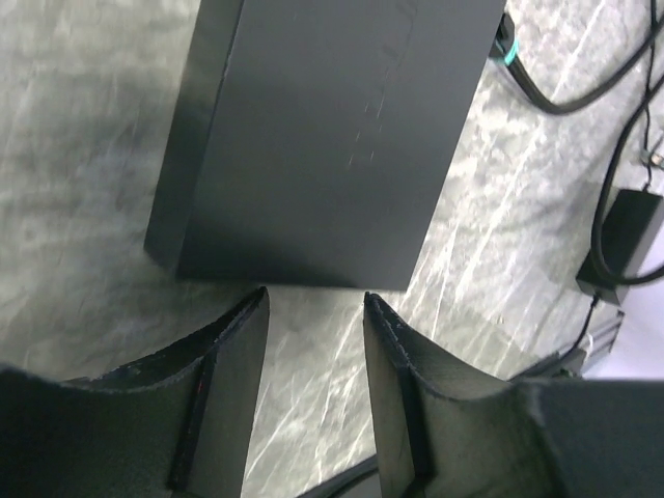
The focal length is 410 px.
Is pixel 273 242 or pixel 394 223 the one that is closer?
pixel 273 242

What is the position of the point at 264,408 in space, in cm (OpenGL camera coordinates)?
(-2.8, -6.7, -17.3)

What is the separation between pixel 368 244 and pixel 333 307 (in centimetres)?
4.8

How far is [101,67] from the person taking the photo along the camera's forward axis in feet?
0.319

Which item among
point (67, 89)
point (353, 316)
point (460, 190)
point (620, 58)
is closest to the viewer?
point (67, 89)

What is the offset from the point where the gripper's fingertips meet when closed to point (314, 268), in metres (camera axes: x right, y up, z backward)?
(0.001, 0.012, 0.018)

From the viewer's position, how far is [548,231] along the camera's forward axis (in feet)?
1.044

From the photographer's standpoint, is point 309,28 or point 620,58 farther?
point 620,58

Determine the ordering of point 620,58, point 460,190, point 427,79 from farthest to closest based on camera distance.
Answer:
point 620,58 > point 460,190 > point 427,79

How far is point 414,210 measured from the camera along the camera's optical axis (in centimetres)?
15.4

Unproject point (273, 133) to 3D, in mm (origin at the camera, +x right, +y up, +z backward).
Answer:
(-15, 31, -105)

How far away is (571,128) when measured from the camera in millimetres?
283

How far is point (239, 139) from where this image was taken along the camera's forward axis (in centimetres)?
9.9

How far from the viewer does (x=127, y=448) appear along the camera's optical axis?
5.6cm

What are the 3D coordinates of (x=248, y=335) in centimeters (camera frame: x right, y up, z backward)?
(-2.3, -2.4, -11.6)

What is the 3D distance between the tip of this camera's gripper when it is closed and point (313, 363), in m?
0.049

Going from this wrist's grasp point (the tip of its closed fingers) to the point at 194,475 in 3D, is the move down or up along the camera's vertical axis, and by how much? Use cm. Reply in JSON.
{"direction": "down", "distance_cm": 2.4}

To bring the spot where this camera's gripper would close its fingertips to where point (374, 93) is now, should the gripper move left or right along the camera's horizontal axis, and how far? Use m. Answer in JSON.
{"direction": "right", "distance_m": 0.019}

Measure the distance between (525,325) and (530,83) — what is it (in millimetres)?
219

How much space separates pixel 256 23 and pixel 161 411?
84 millimetres

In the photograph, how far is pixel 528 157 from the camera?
255 mm

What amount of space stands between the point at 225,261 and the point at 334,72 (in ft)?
0.196

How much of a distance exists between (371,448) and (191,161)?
213 millimetres

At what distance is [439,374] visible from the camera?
7.7cm

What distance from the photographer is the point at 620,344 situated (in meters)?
0.641

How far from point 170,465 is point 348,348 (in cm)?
13.7

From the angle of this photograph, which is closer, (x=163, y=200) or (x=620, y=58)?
(x=163, y=200)
